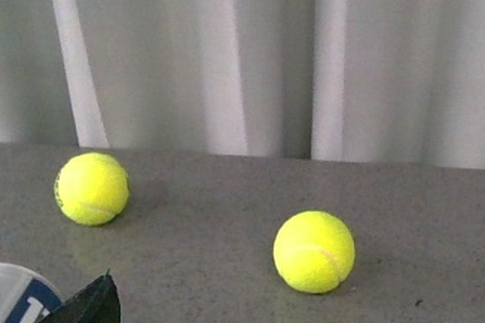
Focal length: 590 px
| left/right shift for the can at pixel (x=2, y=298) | left: 0.174 m |
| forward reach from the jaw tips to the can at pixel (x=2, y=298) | 0.162 m |
